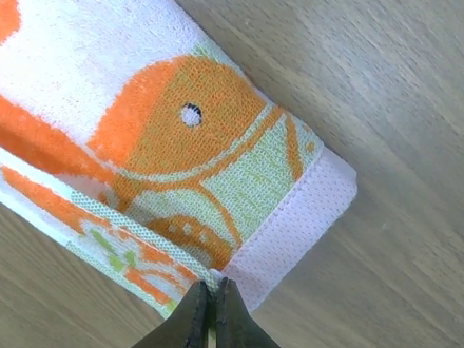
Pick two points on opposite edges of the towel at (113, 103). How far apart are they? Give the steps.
Real size ~ 11.0 cm
Opposite edges: (34, 225), (177, 6)
Size in pixels = sqrt((177 - 34)**2 + (225 - 6)**2) = 262 px
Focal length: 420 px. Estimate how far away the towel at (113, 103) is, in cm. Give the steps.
Distance = focal length * real size / size in pixels = 420 * 11.0 / 262 = 17.6 cm
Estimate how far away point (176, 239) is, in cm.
18.0
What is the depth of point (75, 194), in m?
0.169
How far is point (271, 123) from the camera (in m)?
0.162
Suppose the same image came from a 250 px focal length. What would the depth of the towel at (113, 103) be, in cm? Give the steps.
Distance = focal length * real size / size in pixels = 250 * 11.0 / 262 = 10.5 cm
